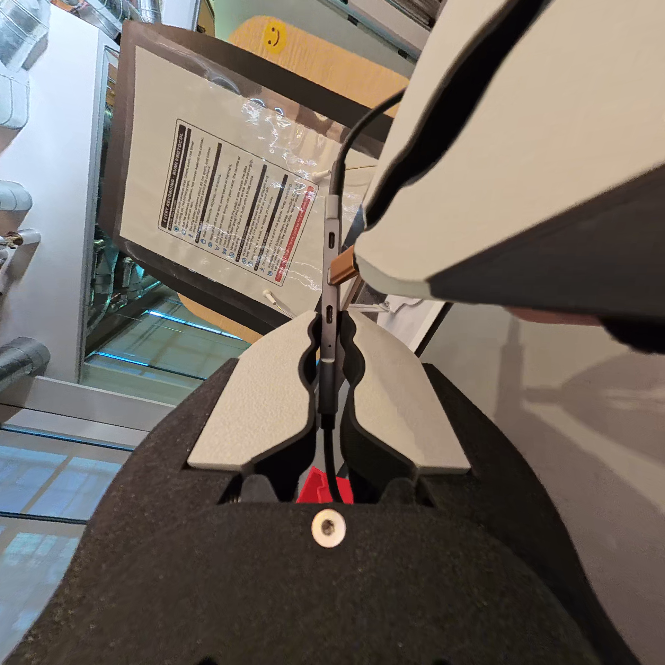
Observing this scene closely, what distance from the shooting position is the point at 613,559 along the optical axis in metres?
0.157

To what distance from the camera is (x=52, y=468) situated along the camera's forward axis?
2481 mm

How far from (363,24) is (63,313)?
4.226 m

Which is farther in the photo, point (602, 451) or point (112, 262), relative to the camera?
point (112, 262)

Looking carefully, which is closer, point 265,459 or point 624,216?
point 624,216

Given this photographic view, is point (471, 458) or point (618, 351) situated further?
point (618, 351)

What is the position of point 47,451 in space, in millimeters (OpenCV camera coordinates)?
(-2630, 1097, 2572)

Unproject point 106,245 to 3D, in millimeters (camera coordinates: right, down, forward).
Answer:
(-2479, -958, 3056)

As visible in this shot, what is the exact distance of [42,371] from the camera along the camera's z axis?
274.1 cm

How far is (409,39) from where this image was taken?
3.021 metres

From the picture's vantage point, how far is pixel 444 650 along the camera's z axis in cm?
3.7

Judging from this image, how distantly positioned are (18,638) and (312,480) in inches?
110.95

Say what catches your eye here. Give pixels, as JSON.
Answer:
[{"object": "slim grey USB-C hub", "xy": [333, 259]}]

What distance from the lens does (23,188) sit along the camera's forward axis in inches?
82.61

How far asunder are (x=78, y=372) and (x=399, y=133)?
3.782 m

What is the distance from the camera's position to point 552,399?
212mm

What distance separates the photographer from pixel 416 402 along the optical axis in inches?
3.14

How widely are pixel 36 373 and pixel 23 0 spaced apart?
2.791 meters
